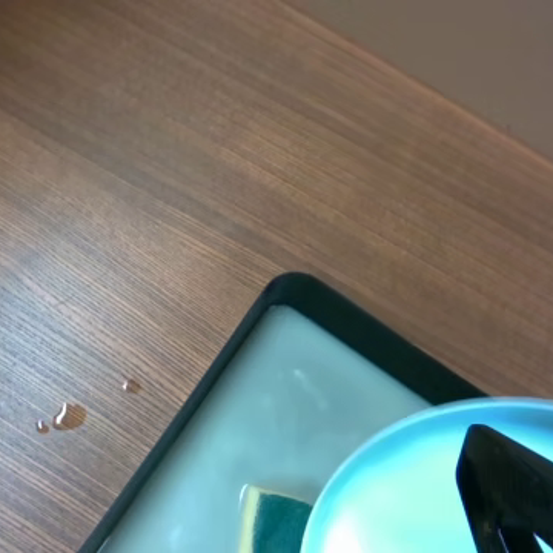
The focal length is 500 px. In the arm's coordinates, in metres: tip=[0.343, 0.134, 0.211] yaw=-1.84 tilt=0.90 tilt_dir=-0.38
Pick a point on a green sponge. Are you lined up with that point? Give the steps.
Green sponge: pixel (274, 512)
Spot straight below the gripper: (158, 491)
Offset right in the image ~ 0.062 m
Offset up in the image ~ -0.011 m
Image right, in the arm's axes = (cos(yaw), sin(yaw)) = (cos(-1.84), sin(-1.84)) = (-0.266, -0.964)
Image up, in the arm's axes = (-sin(yaw), cos(yaw)) = (0.964, -0.266)
Move = offset right * image right + offset up * image up = 0.062 * (-0.266, -0.964) + (-0.011) * (0.964, -0.266) = (-0.027, -0.057) m
Target = tip + move = (0.343, 0.134) + (-0.027, -0.057) = (0.316, 0.077) m
Length of the move = sqrt((-0.027)**2 + (-0.057)**2) = 0.063 m
Lined up (within 0.02 m)? 0.063 >= 0.02, so no
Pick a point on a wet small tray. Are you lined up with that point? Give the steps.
Wet small tray: pixel (318, 377)
Spot straight below the gripper: (158, 491)
Offset right in the image ~ 0.103 m
Offset up in the image ~ 0.073 m
Image right, in the arm's axes = (cos(yaw), sin(yaw)) = (cos(-1.84), sin(-1.84)) = (-0.266, -0.964)
Image up, in the arm's axes = (-sin(yaw), cos(yaw)) = (0.964, -0.266)
Move = offset right * image right + offset up * image up = 0.103 * (-0.266, -0.964) + 0.073 * (0.964, -0.266) = (0.043, -0.119) m
Target = tip + move = (0.343, 0.134) + (0.043, -0.119) = (0.386, 0.015) m
Length of the move = sqrt(0.043**2 + (-0.119)**2) = 0.127 m
Lined up (within 0.02 m)? 0.127 >= 0.02, so no
